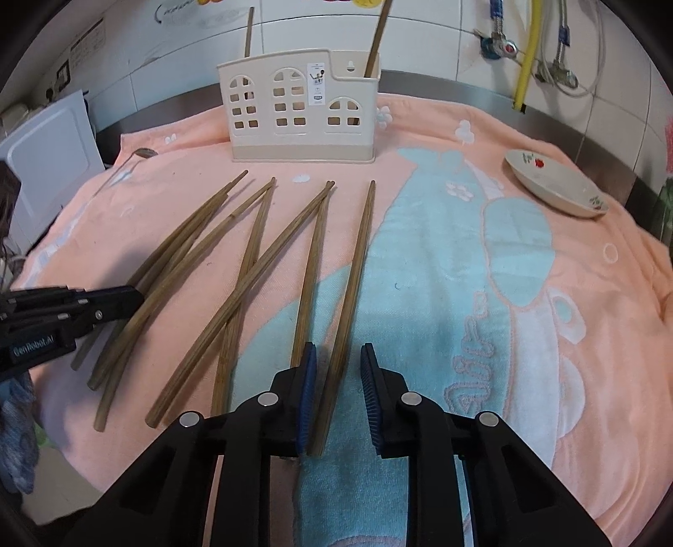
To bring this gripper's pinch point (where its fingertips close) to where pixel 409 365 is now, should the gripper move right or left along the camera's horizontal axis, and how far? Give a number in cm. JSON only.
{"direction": "right", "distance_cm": 3.6}

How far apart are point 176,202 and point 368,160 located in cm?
22.9

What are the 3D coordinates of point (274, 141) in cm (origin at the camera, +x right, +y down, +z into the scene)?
(-7.4, -17.6, 27.3)

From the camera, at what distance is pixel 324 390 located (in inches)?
4.55

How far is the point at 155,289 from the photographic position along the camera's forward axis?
0.513 feet

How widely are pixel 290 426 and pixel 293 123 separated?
11.69 inches

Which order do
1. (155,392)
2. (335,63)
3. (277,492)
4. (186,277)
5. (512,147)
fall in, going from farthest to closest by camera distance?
1. (512,147)
2. (335,63)
3. (186,277)
4. (155,392)
5. (277,492)

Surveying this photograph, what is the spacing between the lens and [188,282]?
6.36 inches

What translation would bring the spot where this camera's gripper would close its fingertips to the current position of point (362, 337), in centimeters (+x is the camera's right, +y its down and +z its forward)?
(1.3, -1.0, 0.6)

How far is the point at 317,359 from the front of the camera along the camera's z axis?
127 millimetres

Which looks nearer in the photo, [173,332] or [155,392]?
[155,392]

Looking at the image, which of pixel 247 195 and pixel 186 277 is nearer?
pixel 186 277

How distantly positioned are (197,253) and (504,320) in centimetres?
22.2

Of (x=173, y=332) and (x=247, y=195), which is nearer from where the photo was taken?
(x=173, y=332)

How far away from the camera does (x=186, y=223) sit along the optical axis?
20.8 cm

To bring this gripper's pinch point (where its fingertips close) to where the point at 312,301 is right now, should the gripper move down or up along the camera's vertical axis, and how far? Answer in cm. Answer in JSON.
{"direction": "up", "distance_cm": 2.8}

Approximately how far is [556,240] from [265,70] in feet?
1.180

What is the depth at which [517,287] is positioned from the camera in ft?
0.509

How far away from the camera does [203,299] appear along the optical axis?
15.2 cm

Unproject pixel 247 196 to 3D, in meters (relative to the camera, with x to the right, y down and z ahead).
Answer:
(-0.088, -0.089, 0.236)

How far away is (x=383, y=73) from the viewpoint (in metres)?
0.300

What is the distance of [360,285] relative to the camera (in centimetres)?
15.9

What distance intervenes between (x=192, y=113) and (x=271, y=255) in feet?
1.405

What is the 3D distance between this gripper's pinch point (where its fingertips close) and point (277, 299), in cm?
5.1

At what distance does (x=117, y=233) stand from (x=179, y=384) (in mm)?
222

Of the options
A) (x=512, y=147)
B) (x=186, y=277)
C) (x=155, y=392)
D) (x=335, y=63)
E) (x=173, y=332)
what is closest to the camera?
(x=155, y=392)

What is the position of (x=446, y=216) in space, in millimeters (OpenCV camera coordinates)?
(98, -62, 210)
